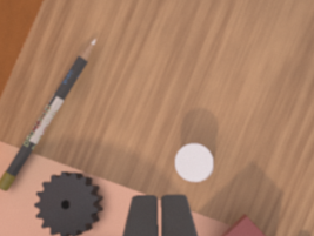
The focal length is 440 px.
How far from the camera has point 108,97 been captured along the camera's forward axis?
372mm

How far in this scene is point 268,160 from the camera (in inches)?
13.50

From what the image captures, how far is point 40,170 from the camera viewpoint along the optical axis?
1.218 feet

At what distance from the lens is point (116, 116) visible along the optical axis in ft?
1.209

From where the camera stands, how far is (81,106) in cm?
37.5

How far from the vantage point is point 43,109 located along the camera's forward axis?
380mm

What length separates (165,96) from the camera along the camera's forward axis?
36.4 centimetres

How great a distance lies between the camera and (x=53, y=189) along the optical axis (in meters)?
0.349
